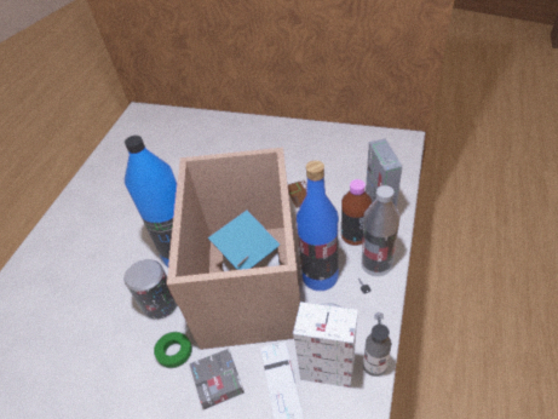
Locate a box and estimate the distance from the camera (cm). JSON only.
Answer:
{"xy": [285, 399], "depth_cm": 74.2}

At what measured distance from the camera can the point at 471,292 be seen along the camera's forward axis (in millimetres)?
1607

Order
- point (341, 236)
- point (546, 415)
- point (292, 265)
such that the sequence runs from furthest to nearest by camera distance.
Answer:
1. point (546, 415)
2. point (341, 236)
3. point (292, 265)

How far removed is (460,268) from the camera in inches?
66.40

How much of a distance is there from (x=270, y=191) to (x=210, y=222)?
15.9cm

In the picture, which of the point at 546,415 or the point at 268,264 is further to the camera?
the point at 546,415

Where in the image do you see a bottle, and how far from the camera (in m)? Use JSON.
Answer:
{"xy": [354, 212], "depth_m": 0.932}

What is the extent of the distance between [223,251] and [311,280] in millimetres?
185

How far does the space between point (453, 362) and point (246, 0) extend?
121.1cm

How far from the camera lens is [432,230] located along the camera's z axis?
182.8cm

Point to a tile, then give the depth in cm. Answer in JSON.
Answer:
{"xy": [243, 241], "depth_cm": 89.6}

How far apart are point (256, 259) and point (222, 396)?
25.8cm

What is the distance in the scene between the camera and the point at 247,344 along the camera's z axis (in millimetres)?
863

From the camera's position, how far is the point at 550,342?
1.44 m

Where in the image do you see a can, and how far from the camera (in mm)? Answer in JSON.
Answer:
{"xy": [150, 288], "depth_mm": 850}

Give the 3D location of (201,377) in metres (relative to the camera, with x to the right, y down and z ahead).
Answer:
(-0.138, 0.297, 0.795)

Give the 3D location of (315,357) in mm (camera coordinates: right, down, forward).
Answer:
(58, 241, 722)

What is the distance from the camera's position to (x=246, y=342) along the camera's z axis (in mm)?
856

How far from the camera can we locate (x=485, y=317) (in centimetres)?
152.9

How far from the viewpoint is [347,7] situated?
1.09m

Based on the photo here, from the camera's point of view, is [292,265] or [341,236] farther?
[341,236]
